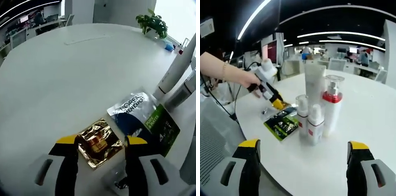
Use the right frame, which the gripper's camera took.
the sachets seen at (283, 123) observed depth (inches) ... 11.0
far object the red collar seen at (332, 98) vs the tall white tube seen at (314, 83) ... tall white tube
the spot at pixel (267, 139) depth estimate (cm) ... 22.6
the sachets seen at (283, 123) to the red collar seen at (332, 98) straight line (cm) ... 18.8
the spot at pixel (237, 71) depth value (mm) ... 246
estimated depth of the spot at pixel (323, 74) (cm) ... 16.9
